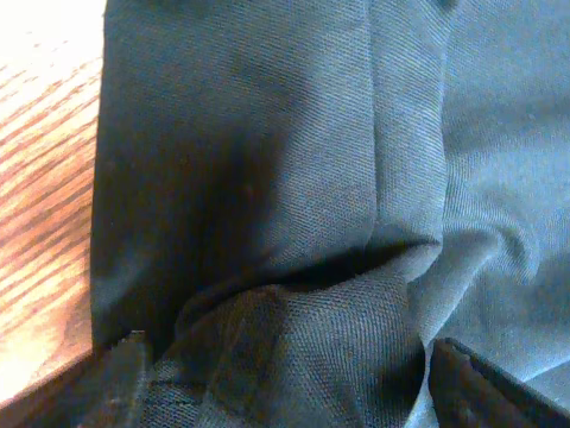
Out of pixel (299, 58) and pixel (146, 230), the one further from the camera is pixel (146, 230).
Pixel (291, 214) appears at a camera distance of 10.4 cm.
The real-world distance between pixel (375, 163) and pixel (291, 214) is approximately 2.7 cm.
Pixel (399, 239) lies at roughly 11.5 cm from the camera.
